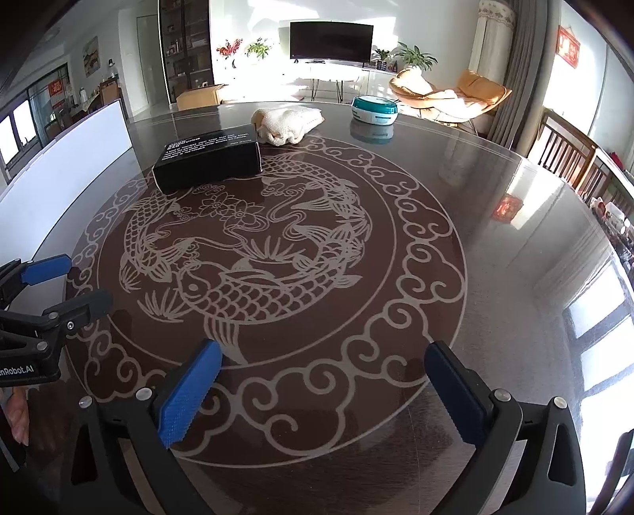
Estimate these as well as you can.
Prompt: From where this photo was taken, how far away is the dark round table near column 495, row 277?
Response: 14.9 centimeters

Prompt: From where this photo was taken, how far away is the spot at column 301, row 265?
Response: 14.8 centimeters

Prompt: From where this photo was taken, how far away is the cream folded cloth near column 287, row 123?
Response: 21.8 centimeters

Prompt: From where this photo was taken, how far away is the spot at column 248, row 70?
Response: 197.1 centimeters

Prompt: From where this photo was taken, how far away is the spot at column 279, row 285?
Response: 13.9 centimeters

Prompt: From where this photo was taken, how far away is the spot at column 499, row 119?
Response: 152.7 centimeters

